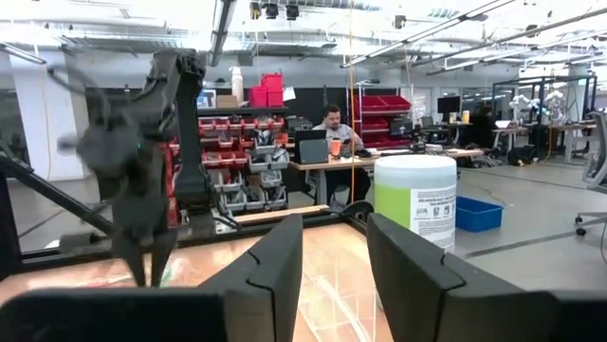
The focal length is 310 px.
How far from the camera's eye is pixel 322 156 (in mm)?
2461

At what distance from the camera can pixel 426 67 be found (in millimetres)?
5518

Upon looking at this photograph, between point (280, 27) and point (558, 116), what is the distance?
4.987 metres

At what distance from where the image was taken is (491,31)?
5.121 meters

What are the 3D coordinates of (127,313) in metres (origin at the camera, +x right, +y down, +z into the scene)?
(-0.021, 0.016, 0.035)

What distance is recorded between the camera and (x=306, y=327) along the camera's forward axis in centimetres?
40.5

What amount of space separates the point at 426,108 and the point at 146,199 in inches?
228.76

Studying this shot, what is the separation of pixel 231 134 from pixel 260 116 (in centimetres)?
25.7

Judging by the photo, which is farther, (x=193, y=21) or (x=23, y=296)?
(x=193, y=21)

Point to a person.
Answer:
[331,128]

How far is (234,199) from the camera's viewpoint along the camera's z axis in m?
2.292

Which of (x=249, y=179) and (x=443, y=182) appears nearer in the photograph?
(x=443, y=182)

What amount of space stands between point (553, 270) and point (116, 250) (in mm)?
2723

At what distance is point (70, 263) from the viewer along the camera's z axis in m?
0.617

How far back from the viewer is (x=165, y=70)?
52.9 cm

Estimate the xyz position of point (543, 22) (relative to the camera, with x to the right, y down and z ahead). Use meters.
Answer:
(3.845, -2.416, 4.881)

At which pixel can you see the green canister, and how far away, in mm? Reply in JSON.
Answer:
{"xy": [423, 205], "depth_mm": 372}

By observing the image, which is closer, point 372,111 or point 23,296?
point 23,296

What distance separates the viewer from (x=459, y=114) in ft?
16.787
